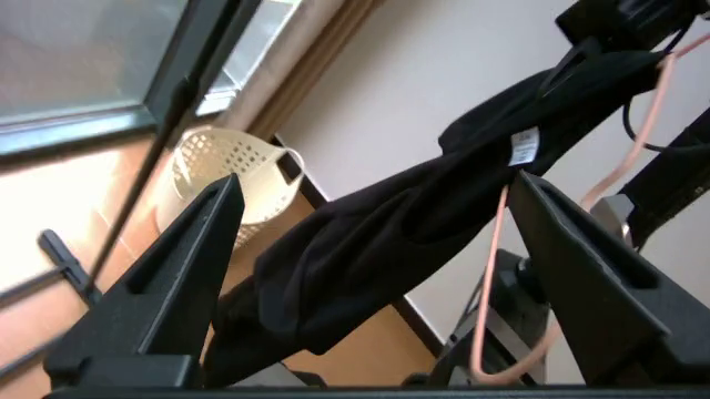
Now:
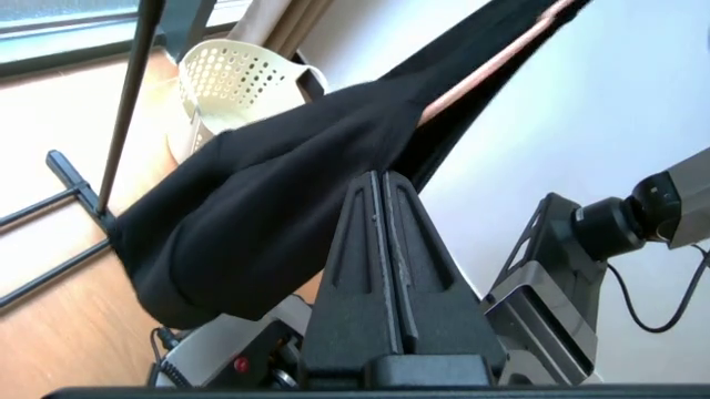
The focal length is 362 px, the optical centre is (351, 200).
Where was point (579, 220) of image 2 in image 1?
[521, 269]
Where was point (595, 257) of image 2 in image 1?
[538, 300]
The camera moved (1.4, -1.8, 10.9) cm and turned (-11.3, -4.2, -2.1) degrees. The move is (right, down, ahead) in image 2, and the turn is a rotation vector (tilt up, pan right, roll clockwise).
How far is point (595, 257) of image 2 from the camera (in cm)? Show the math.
In image 1: (538, 300)
Lens distortion: small
Without the rotation = (538, 300) rotated by (11.3, 4.2, 2.1) degrees = (563, 236)
Shift in x = 563 - 595 = -32 px
Pixels from centre = 563 - 351 = 212 px
Depth = (focal length * move right - pixels from centre * move ahead) / shift = (362 * 1.4 - 212 * 10.9) / (-32) = (506.8 - 2310.8) / (-32) = -1804 / (-32) = 56.4 cm
